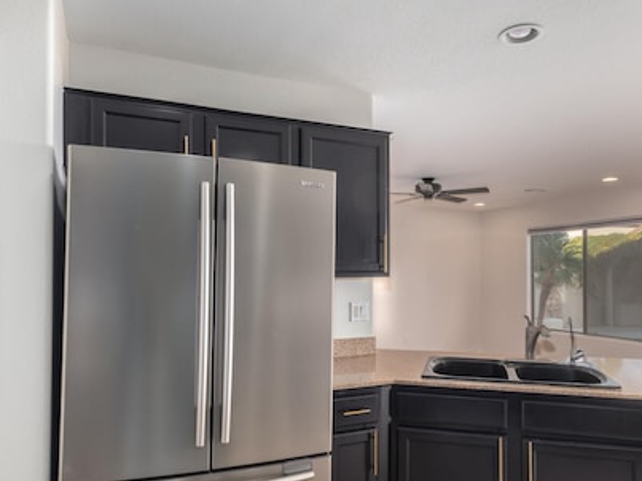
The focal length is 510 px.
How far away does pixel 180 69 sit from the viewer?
2568 millimetres

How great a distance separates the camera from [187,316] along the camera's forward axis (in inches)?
66.1

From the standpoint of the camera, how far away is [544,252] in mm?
6960

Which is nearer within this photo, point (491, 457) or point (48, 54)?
point (48, 54)

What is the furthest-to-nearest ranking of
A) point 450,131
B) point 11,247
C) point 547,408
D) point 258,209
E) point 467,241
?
point 467,241 > point 450,131 > point 547,408 > point 258,209 > point 11,247

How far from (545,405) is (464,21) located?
5.71ft

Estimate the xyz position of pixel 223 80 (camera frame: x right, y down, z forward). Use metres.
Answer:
(-0.50, -0.83, 2.66)

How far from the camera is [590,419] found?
7.39ft

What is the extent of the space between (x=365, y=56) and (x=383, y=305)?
4919 mm

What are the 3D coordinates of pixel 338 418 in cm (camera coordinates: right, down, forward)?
(8, 84, 236)

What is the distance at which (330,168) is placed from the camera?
275 cm

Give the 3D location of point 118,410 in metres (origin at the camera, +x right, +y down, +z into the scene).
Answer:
(-0.63, 0.53, 1.59)

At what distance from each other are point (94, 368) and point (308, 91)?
187 centimetres

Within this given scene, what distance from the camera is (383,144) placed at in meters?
2.92

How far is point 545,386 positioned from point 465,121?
1.80 m

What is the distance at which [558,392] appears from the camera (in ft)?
7.50

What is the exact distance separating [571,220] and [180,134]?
5462 millimetres

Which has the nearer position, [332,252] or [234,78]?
[332,252]

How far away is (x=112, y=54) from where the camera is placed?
244cm

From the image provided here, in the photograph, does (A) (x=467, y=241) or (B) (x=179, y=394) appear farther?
(A) (x=467, y=241)

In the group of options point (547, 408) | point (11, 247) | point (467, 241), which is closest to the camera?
point (11, 247)

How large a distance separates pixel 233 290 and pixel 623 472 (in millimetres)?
1920

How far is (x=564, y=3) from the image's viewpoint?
1895mm
